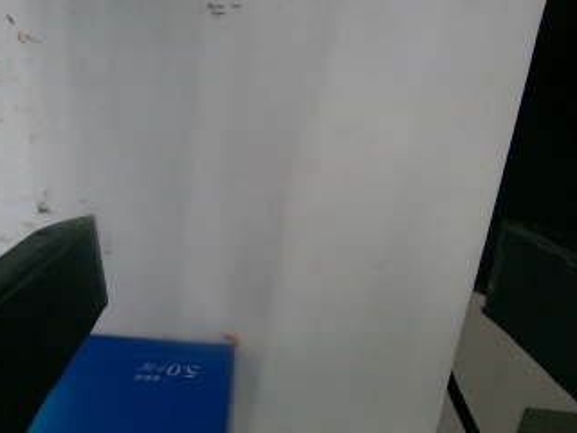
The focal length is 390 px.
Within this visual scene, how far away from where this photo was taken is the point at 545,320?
0.264 feet

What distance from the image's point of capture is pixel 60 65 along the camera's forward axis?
18.9 centimetres

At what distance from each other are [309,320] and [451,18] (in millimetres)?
180

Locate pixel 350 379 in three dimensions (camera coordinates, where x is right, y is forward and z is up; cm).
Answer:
(3.9, 25.5, -10.5)

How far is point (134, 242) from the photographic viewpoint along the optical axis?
0.718ft

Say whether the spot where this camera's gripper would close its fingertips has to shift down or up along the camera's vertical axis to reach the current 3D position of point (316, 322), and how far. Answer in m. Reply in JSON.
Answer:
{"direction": "down", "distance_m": 0.058}

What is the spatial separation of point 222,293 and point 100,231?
3.14 inches

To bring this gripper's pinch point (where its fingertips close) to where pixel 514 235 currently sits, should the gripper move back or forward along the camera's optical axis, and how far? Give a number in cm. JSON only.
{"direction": "back", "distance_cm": 2.6}

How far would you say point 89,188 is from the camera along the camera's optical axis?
0.208m

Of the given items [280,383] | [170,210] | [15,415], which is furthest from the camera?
[280,383]

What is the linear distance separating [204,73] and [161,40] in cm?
2.6

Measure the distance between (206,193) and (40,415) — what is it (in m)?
0.134

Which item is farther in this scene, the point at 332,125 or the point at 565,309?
the point at 332,125

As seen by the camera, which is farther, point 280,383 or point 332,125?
point 280,383

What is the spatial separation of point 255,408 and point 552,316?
0.723 ft

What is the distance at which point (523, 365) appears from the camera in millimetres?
1018

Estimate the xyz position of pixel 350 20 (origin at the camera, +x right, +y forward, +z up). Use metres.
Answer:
(0.030, 0.195, 0.097)

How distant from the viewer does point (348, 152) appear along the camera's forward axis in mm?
214

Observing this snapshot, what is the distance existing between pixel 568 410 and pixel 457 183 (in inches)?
46.01

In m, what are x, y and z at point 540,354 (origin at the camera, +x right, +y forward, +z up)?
(0.050, 0.082, -0.028)

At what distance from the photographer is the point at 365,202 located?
0.223 metres

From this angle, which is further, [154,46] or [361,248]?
[361,248]

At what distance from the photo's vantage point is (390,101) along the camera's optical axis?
8.19 inches

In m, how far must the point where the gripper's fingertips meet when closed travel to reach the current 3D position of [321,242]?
0.116

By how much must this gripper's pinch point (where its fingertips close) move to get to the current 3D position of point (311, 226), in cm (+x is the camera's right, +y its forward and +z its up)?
(1.2, 11.1, 0.1)

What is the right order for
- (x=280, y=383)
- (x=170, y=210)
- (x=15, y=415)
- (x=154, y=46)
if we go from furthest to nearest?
(x=280, y=383)
(x=170, y=210)
(x=154, y=46)
(x=15, y=415)

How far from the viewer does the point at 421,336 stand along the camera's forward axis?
0.250 meters
